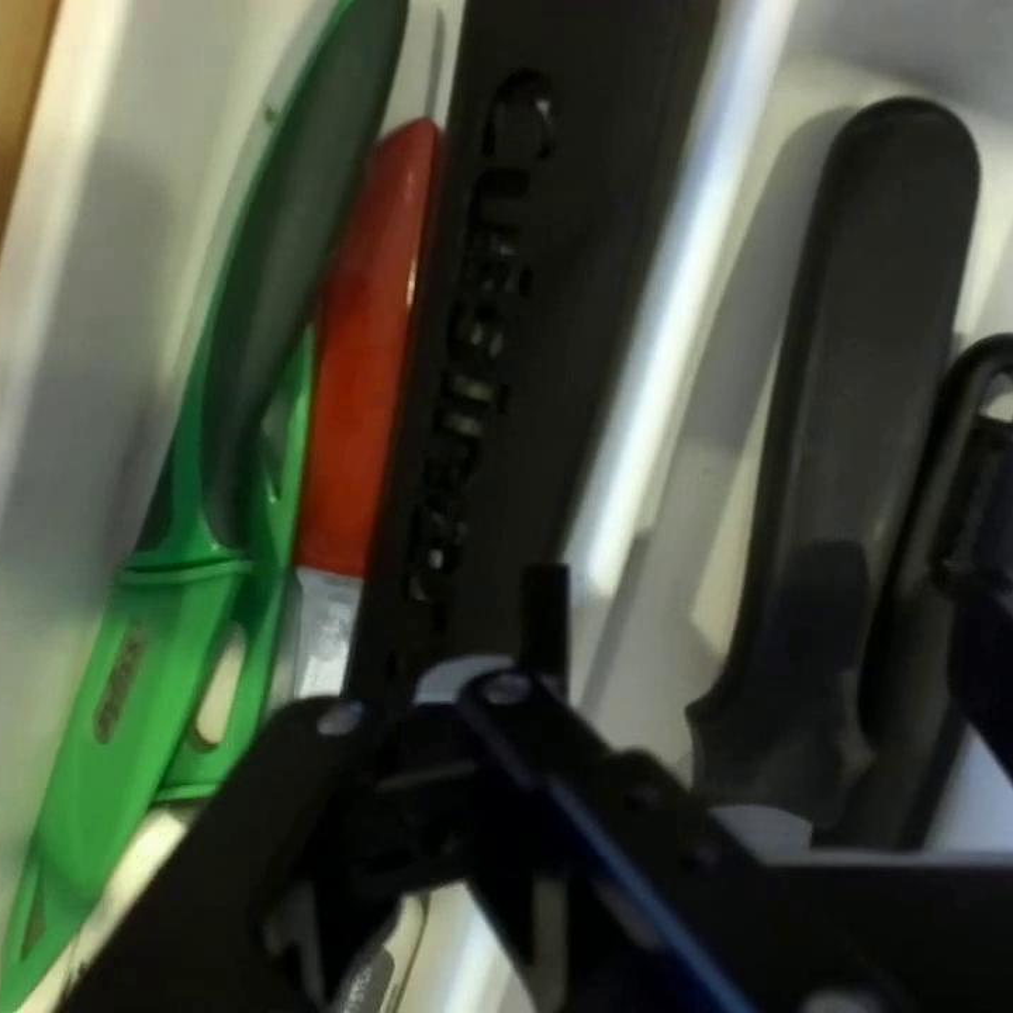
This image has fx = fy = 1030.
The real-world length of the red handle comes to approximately three inches.
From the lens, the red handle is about eight inches away.
